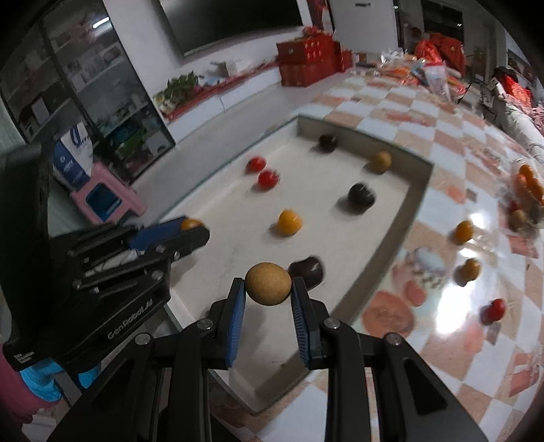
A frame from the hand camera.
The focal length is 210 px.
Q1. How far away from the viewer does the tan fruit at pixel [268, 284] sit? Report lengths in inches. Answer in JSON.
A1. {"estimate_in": 4.3}

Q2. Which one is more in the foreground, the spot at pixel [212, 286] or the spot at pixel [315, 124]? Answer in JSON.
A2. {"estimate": "spot at pixel [212, 286]"}

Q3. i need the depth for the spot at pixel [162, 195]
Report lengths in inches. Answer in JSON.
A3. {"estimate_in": 49.6}

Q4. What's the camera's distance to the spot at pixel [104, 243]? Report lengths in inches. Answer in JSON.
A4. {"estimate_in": 4.8}

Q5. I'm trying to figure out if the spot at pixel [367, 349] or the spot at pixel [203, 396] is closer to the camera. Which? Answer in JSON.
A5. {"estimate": "spot at pixel [203, 396]"}

